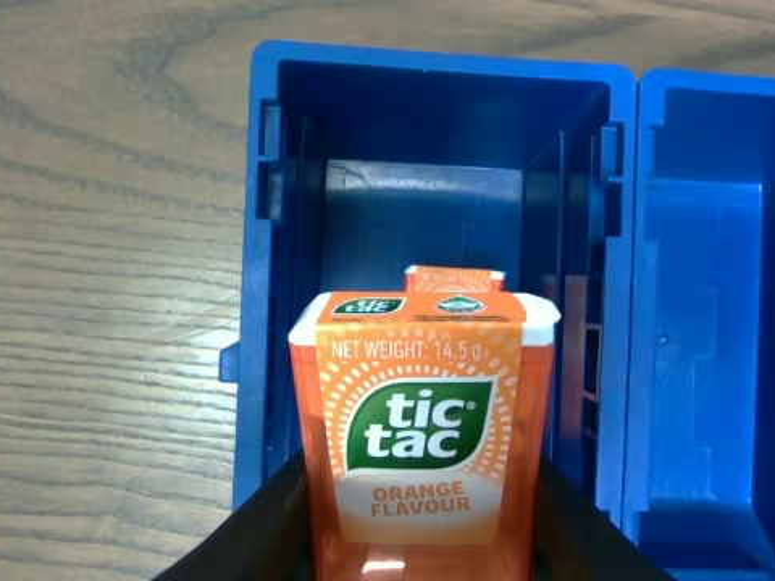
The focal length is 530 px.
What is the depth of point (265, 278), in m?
0.130
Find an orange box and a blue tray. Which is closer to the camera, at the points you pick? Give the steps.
Orange box: at (425, 363), depth ≈ 7.4 cm
Blue tray: at (725, 247), depth ≈ 21.6 cm
Depths: 7.4 < 21.6
Answer: orange box
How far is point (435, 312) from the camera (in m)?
0.078
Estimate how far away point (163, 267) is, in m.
0.211
